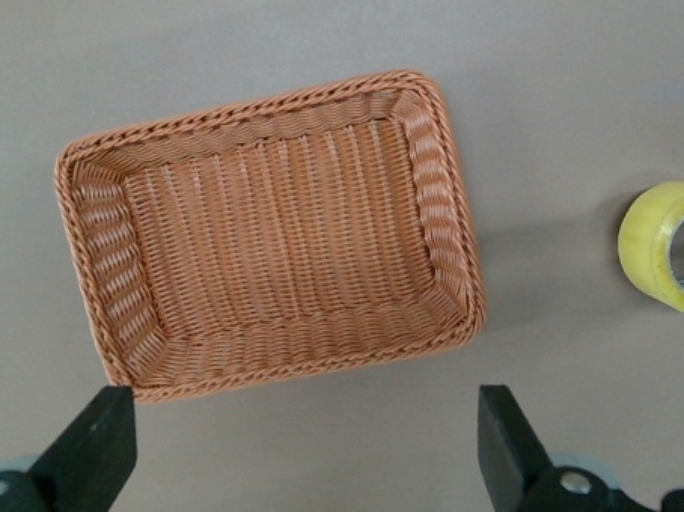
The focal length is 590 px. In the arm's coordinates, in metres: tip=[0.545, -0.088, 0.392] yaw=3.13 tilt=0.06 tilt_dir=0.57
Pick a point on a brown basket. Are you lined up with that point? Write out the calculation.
Brown basket: at (86, 261)
Going straight down, the gripper lands at: (354, 194)
Error right in the image ≈ -0.232 m
Error up in the image ≈ -0.046 m
Image right, in the arm's axes = (cos(yaw), sin(yaw)) = (cos(3.13), sin(3.13)) = (-1.000, 0.012)
Image up, in the arm's axes = (-sin(yaw), cos(yaw)) = (-0.012, -1.000)
Move = error right × image right + error up × image up = -0.232 × (-1.000, 0.012) + (-0.046) × (-0.012, -1.000) = (0.233, 0.043) m
Target = tip + move = (0.545, -0.088) + (0.233, 0.043) = (0.778, -0.045) m
Length of the move = √(0.233² + 0.043²) = 0.237 m
Lined up (within 0.02 m)? 0.237 ≥ 0.02, so no
